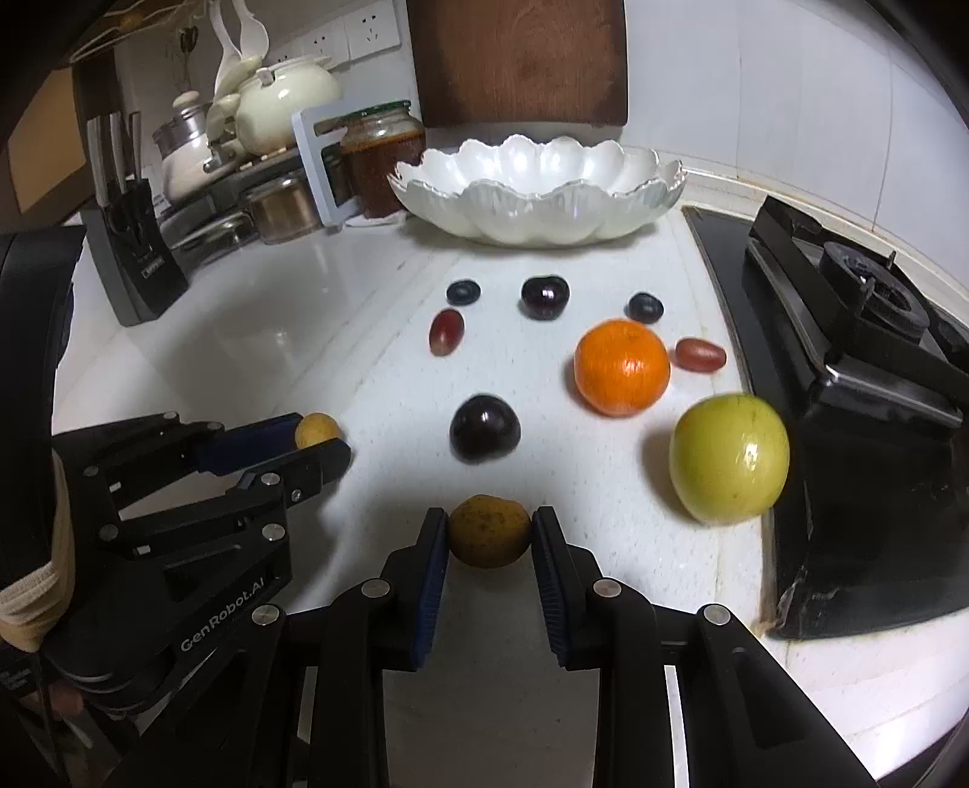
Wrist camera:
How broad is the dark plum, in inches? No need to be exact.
1 inch
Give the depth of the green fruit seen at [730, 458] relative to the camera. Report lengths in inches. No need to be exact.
4 inches
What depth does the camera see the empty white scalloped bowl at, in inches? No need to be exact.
9 inches
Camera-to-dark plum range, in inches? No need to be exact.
6 inches
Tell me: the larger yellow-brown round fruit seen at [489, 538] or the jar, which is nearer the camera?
The larger yellow-brown round fruit
